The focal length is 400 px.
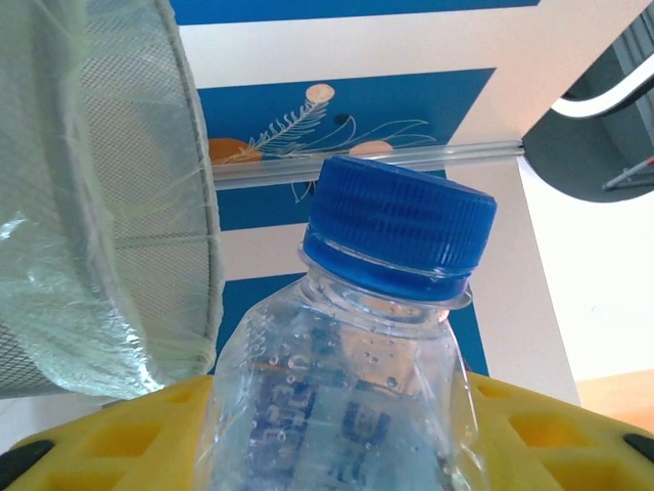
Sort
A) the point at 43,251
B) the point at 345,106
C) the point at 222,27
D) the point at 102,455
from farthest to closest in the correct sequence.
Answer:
the point at 345,106
the point at 222,27
the point at 43,251
the point at 102,455

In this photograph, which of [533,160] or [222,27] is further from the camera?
[533,160]

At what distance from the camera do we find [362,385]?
79 millimetres

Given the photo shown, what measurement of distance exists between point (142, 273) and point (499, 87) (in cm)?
70.6

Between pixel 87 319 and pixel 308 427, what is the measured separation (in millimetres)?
104

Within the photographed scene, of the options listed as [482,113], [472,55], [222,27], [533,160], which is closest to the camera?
[222,27]

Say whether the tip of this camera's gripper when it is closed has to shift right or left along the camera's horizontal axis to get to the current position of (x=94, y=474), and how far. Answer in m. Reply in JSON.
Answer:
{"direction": "left", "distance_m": 0.036}

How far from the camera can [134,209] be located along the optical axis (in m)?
0.354

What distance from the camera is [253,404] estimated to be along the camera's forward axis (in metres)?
0.078

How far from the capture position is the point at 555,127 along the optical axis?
2195 mm

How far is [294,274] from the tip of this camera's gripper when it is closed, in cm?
77.5

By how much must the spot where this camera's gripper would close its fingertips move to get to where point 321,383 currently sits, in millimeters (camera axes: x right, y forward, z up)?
(-3, -14, 8)

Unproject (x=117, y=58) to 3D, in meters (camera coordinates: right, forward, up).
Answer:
(-0.157, 0.298, 0.139)

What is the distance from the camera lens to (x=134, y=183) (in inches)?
13.91

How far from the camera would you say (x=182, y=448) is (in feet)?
0.211

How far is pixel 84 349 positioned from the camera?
15.3 cm

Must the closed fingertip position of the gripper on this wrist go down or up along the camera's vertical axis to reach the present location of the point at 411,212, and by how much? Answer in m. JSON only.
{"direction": "up", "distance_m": 0.041}

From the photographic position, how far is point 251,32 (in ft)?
1.787

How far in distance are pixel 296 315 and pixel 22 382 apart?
0.160m

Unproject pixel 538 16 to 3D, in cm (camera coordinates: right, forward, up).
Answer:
(31.6, 59.6, 34.1)

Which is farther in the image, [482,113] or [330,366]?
[482,113]

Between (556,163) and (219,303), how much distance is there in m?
2.291

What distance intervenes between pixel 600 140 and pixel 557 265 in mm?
841

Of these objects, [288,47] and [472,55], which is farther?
[472,55]

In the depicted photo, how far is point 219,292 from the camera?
0.348 m

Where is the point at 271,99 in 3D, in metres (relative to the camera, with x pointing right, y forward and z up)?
(-0.096, 0.688, 0.249)

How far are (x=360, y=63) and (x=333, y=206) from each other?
0.630 meters
